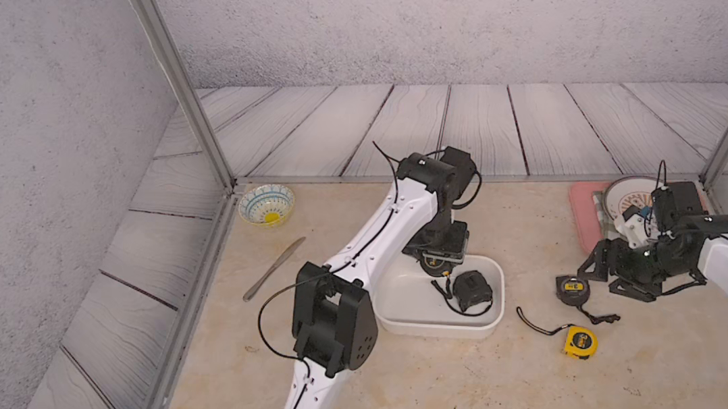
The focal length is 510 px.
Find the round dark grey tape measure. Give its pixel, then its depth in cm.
(573, 291), 99.3 cm
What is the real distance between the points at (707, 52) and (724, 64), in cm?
5.3
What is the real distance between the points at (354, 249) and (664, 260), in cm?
44.2
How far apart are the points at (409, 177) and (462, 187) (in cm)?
13.4
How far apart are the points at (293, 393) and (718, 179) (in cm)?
110.3
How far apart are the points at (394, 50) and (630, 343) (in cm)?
73.2
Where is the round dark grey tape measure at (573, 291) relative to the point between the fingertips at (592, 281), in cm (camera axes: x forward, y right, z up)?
11.0, -0.4, -3.3
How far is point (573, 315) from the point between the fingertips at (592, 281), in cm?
13.6
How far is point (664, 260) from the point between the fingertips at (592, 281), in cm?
16.7
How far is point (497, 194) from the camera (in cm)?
121.7
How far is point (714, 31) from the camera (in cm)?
99.4
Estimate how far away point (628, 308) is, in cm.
100.6
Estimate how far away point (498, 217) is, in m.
1.171
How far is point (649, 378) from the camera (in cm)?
91.8
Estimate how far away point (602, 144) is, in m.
1.208
